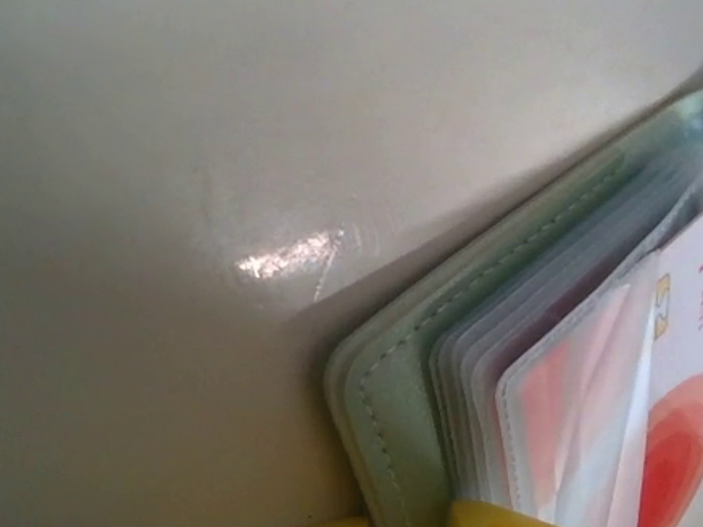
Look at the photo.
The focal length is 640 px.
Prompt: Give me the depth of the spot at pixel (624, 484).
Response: Approximately 4 in.

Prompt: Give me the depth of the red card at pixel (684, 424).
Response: Approximately 5 in.

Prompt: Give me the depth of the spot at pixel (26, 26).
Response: Approximately 2 in.

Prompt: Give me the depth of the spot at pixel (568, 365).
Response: Approximately 3 in.

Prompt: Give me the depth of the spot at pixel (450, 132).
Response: Approximately 3 in.

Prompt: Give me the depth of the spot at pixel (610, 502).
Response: Approximately 4 in.

